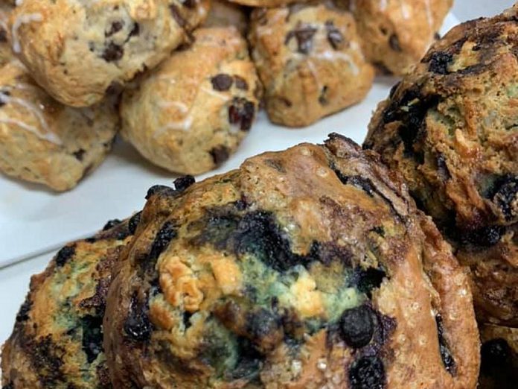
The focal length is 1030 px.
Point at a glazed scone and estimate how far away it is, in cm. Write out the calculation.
Position in the image: (195, 103)
Edges: (147, 157), (245, 42)
Apparent span = √((245 - 147)² + (157 - 42)²) = 151 px
Actual span ≈ 5.5 cm
Distance = focal length · actual span / apparent span = 1030 · 5.5 / 151 = 37.5 cm
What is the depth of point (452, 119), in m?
0.214
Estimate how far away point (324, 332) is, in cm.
18.2
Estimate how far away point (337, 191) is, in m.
0.198
